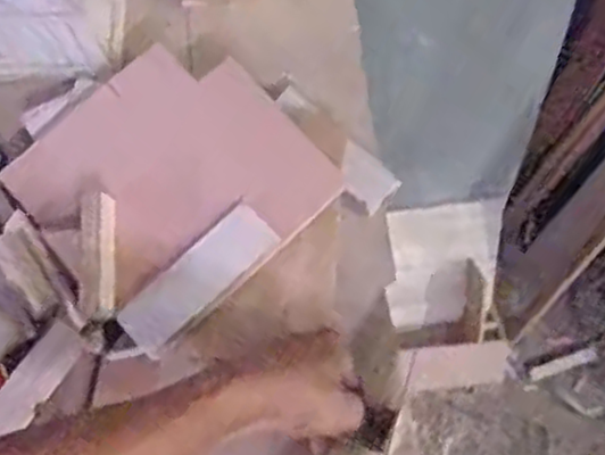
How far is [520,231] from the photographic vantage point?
4.231 feet

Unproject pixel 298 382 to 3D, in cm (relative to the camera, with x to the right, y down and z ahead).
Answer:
(-0.2, 8.9, 46.4)

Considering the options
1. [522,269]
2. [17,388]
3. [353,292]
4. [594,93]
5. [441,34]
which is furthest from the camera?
[522,269]

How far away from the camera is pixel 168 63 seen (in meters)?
0.59

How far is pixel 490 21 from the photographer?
0.88m

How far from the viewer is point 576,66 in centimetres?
113.0

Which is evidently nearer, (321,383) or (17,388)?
(321,383)

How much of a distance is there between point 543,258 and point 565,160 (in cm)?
16.5

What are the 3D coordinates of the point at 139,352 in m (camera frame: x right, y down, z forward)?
(-0.115, 0.088, 0.570)

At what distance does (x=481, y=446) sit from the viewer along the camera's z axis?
1.33 meters

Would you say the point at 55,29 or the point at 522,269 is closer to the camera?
the point at 55,29

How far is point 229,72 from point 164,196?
0.10 m

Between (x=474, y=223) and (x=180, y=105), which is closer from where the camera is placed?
(x=180, y=105)

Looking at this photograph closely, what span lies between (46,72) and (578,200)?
87.7cm

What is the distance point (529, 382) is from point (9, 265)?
3.255 ft

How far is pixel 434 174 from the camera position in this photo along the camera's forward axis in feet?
3.55

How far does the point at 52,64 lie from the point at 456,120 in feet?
1.76

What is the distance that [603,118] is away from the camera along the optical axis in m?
1.16

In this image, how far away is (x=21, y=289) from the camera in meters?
0.56

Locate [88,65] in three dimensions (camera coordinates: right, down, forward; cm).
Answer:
(-16.7, -12.6, 62.9)

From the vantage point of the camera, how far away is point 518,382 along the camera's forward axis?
133.5 centimetres

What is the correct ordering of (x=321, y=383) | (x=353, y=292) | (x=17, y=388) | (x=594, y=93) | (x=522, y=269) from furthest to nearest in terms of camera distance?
(x=522, y=269)
(x=594, y=93)
(x=353, y=292)
(x=17, y=388)
(x=321, y=383)

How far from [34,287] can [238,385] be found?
0.20 metres
